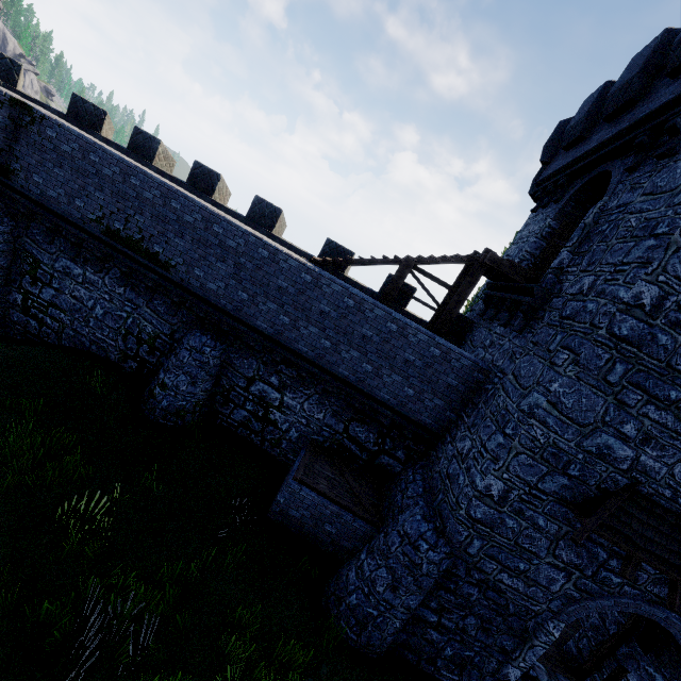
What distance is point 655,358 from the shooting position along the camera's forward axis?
6703mm

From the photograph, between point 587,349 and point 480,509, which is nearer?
point 587,349

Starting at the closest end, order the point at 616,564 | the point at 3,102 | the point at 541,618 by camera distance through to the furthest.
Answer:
the point at 616,564
the point at 541,618
the point at 3,102

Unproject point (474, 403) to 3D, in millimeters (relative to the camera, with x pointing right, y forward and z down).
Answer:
(3962, 10102, 1878)

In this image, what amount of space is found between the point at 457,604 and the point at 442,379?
5.63 metres

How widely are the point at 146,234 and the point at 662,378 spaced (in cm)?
1385

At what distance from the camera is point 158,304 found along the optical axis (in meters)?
11.8

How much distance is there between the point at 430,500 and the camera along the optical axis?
9242 mm

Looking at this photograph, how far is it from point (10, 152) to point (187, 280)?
276 inches

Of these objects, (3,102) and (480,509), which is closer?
(480,509)

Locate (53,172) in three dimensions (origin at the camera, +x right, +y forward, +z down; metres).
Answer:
(-9.15, 10.87, -5.35)

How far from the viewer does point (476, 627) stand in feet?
26.7

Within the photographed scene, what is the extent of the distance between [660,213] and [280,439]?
11.8 metres

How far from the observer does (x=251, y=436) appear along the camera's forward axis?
12289 millimetres

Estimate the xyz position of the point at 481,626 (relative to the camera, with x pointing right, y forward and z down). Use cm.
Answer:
(340, 820, 688)

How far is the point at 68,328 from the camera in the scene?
40.8 feet

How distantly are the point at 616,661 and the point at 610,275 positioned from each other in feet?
33.9

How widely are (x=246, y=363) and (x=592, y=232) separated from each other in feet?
35.9

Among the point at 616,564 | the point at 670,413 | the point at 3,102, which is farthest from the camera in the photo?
the point at 3,102

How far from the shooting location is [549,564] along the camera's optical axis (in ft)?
25.7

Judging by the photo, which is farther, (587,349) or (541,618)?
(541,618)

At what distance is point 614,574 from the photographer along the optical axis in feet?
25.1

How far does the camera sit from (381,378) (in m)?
10.7
